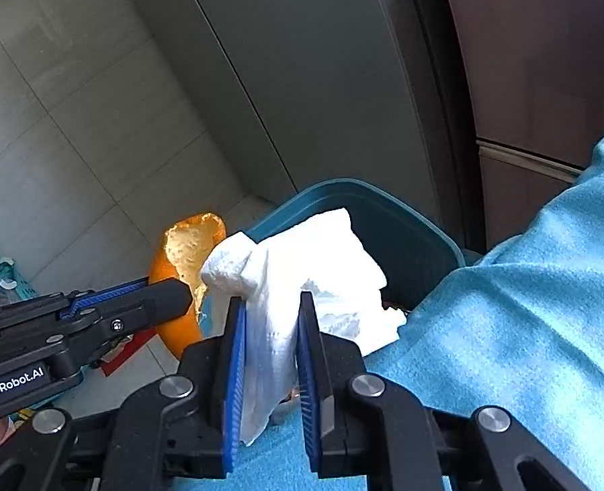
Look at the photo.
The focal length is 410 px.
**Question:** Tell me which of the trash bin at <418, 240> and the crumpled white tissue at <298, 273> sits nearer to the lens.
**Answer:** the crumpled white tissue

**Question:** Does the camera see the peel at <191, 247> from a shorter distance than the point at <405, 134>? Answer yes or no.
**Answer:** yes

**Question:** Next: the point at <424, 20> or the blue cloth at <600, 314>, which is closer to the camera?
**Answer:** the blue cloth at <600, 314>

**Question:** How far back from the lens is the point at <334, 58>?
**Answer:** roughly 25.9 inches

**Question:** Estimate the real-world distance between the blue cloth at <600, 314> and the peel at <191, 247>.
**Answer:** roughly 7.5 inches

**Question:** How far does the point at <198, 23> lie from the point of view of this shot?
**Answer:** roughly 34.8 inches

